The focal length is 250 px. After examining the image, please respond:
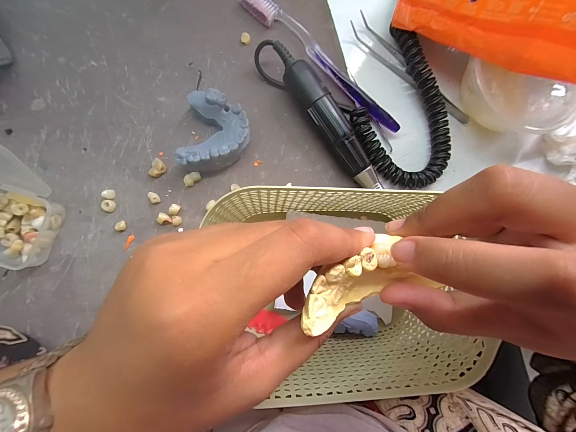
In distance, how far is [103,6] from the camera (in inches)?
8.67

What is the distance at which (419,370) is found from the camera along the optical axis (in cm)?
15.4

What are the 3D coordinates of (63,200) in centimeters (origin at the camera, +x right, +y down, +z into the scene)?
(-18.5, -1.3, 20.3)

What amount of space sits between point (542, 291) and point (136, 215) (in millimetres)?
241

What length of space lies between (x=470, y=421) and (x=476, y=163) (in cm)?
21.3

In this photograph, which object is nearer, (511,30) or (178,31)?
(511,30)

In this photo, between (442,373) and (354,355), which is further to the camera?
(354,355)

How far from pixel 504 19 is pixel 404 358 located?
10.06 inches

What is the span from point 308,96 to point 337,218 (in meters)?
0.104

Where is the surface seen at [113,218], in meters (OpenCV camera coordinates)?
(-0.146, 0.002, 0.205)

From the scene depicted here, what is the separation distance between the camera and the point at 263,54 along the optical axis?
0.773ft

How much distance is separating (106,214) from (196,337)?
0.191 m

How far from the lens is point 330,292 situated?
10.1 centimetres

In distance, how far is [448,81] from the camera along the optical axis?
0.247m

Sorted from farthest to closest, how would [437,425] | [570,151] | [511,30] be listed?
[570,151], [511,30], [437,425]

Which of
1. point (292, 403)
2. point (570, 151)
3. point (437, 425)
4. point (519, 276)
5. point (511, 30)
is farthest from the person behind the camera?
point (570, 151)

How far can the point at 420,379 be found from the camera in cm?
14.5

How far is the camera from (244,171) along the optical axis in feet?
0.722

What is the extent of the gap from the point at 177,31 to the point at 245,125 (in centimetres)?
12.0

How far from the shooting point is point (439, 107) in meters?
0.228

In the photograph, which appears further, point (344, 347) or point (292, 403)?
point (344, 347)

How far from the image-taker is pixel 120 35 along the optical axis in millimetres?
217

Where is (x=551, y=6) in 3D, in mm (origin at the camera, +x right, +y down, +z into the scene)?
(184, -147, 172)
